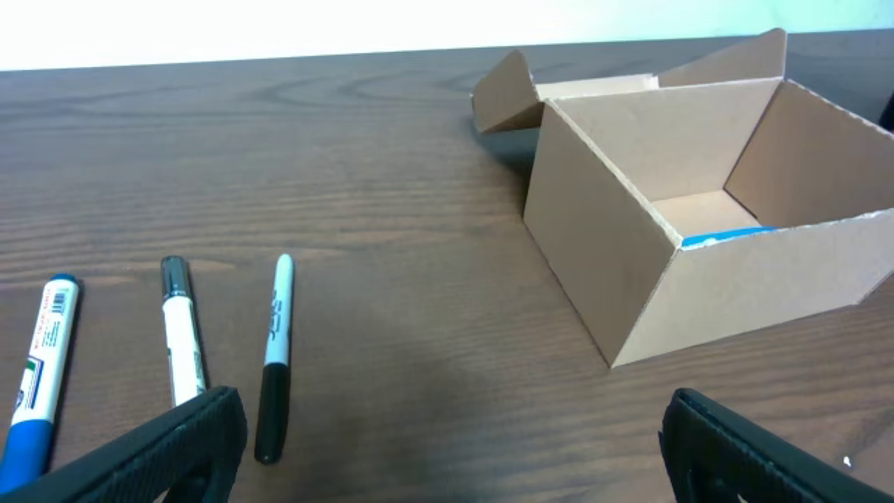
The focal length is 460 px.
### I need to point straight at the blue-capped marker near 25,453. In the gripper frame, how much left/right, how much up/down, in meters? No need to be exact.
0.19 m left, 0.10 m down.

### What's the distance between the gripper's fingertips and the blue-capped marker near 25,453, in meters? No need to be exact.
Roughly 0.23 m.

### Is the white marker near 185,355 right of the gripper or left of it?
Left.

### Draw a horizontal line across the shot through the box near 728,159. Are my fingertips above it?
No.

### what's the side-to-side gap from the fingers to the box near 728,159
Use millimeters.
228 mm right.

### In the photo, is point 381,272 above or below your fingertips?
Above.

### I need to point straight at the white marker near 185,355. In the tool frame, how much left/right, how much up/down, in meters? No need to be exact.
0.14 m left, 0.08 m down.

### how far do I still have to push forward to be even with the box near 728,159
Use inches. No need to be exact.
Roughly 12 in.

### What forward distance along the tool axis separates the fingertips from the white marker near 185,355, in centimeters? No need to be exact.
Roughly 12 cm.

